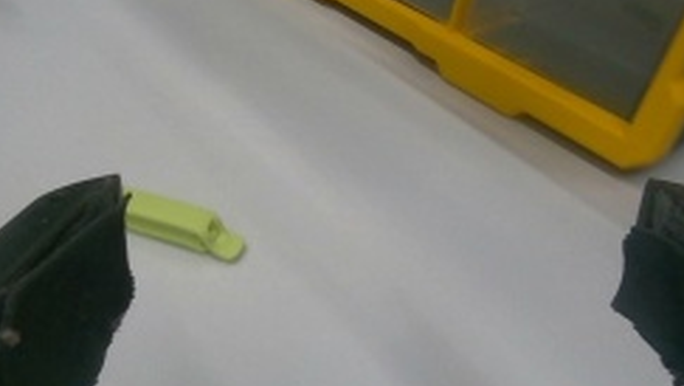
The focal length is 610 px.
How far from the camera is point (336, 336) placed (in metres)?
0.209

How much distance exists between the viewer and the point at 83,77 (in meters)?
0.312

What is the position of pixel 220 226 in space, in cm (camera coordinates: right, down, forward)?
(-4.6, 1.3, 23.1)

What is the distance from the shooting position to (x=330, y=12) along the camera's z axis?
0.429 m

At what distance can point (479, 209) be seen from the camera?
0.911 ft

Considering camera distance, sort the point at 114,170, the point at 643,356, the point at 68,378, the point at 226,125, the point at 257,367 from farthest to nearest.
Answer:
the point at 226,125 > the point at 114,170 > the point at 643,356 > the point at 257,367 > the point at 68,378

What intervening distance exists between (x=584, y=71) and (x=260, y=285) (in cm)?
20.7

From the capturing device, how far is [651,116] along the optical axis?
0.289 meters

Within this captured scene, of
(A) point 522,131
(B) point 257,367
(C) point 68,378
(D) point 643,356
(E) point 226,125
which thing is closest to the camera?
(C) point 68,378

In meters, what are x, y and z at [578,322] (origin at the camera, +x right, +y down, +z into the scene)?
(0.088, 0.048, 0.233)

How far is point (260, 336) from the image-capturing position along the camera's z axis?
0.668 ft

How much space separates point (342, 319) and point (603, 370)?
0.092m

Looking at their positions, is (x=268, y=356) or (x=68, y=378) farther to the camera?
(x=268, y=356)

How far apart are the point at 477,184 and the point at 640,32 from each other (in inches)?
4.10

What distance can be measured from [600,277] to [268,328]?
0.139m

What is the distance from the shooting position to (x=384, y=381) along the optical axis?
0.197 metres

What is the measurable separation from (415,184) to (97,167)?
0.141m

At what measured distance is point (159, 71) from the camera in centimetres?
32.8

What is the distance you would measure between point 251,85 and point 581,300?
0.196 metres

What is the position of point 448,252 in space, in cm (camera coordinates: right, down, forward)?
(4.3, 2.4, 25.2)

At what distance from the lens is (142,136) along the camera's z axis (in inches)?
11.01

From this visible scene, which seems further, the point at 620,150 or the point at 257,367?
the point at 620,150

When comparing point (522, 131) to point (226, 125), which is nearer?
point (226, 125)
